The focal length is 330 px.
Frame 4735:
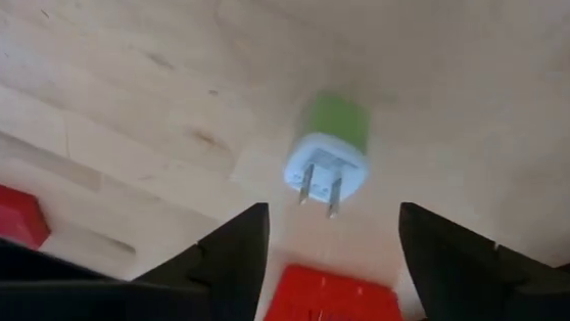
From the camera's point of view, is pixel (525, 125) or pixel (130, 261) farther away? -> Pixel (130, 261)
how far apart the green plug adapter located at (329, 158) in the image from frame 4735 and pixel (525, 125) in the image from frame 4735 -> About 8.8 cm
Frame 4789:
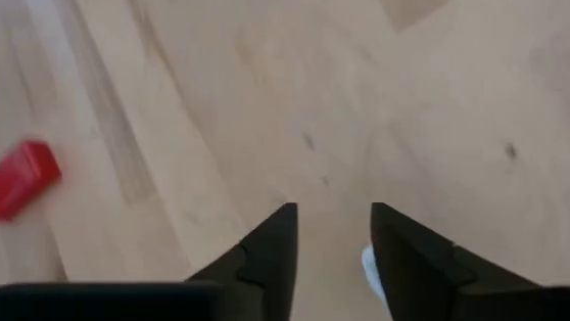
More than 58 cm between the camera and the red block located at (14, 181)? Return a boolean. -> False
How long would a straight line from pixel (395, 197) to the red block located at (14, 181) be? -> About 26.5 cm
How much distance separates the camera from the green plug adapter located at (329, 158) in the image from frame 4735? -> About 12.9 cm
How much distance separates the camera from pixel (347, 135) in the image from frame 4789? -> About 19.5 cm
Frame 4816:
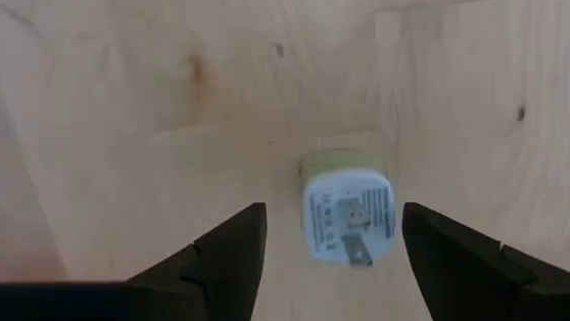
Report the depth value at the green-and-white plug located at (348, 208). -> About 10.6 cm
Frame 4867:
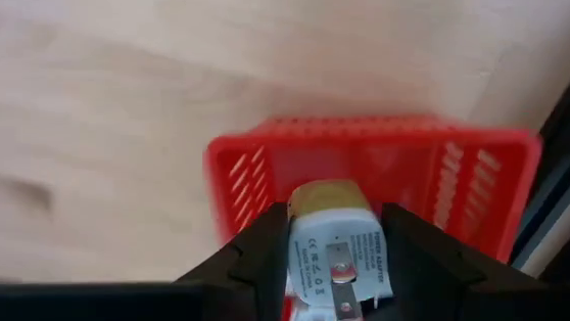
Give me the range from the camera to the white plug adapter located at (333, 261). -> About 9.8 cm
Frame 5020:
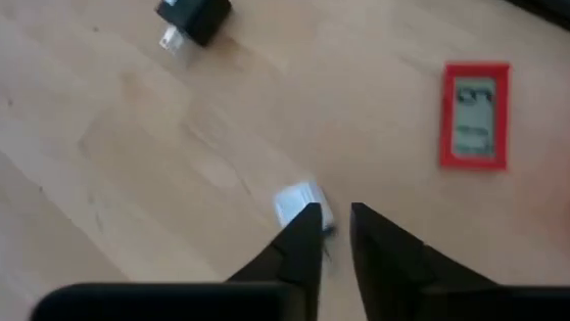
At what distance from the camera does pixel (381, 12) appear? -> About 21.5 cm
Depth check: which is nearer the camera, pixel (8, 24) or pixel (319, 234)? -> Pixel (319, 234)
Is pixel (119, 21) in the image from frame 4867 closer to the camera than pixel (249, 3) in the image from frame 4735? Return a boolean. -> False
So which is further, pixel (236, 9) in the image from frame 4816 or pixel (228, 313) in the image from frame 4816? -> Pixel (236, 9) in the image from frame 4816
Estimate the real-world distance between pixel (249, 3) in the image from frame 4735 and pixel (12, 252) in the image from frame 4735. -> About 37.6 cm
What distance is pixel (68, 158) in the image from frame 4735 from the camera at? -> About 22.1 cm
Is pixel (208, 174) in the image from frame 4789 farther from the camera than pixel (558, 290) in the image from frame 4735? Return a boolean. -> True
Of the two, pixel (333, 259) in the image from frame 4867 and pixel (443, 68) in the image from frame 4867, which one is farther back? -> Pixel (443, 68) in the image from frame 4867
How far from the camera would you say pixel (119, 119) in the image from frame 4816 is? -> About 13.1 cm
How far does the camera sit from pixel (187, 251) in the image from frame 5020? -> About 23.5 cm
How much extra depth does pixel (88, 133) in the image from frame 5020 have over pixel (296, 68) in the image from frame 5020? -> About 4.4 cm
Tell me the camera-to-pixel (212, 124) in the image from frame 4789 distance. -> About 22.4 cm
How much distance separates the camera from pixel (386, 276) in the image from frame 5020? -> About 7.0 cm
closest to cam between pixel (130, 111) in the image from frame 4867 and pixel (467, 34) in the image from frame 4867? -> Pixel (467, 34) in the image from frame 4867
